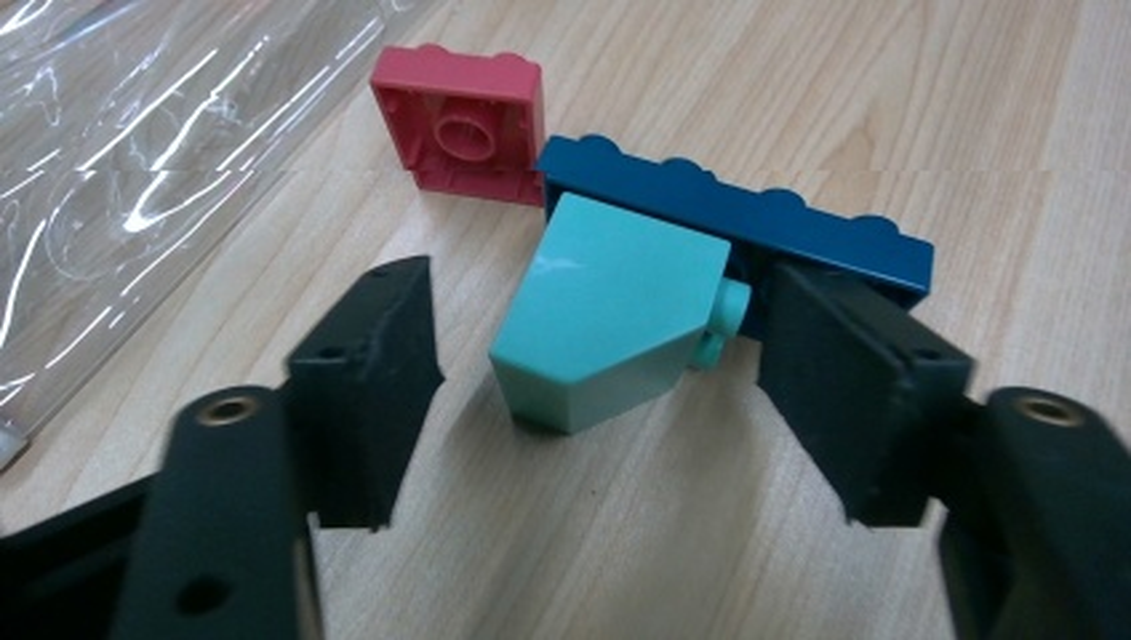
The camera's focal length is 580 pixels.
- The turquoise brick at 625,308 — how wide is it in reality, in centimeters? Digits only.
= 3.6
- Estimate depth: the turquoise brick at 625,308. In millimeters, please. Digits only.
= 88
